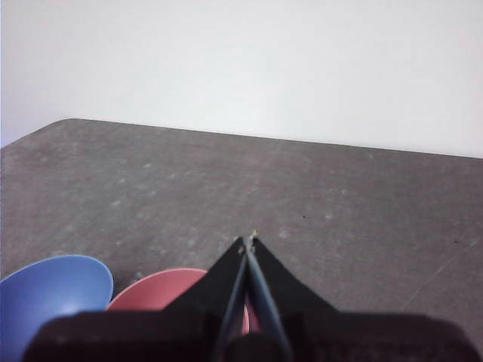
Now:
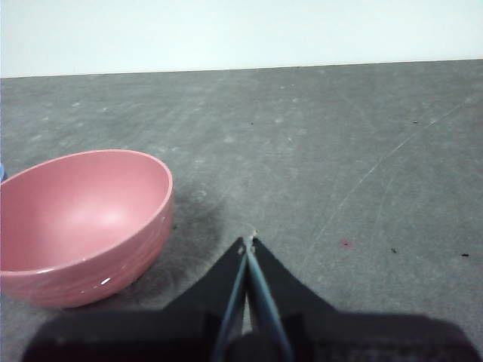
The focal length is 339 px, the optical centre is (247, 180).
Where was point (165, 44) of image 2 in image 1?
[227, 111]
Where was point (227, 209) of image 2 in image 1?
hidden
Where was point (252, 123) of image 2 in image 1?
[304, 216]
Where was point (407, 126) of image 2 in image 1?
[448, 246]
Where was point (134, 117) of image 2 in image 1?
[199, 190]
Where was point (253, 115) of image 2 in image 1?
[305, 205]
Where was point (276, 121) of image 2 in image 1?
[326, 217]
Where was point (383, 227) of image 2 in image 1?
out of view
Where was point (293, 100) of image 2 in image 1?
[343, 192]
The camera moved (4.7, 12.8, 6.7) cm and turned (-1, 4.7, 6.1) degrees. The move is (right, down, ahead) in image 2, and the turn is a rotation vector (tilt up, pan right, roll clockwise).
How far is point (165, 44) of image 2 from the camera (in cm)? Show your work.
Match in image 1: (227, 111)
Lens distortion: small
With the camera's turn undone = (227, 111) rotated by (1, -4.7, -6.1) degrees = (191, 108)
Shift in y = 108 - 44 = 64 px
Pixels from centre = 108 - 180 = -72 px
Depth = (focal length * move down - pixels from centre * move ahead) / shift = (339 * 12.8 - (-72) * 6.7) / 64 = (4339.2 - (-482.4)) / 64 = 4821.6 / 64 = 75.3 cm
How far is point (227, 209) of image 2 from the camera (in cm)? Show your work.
Match in image 1: hidden, so can't triangulate
Depth by eye ~ 34.3 cm
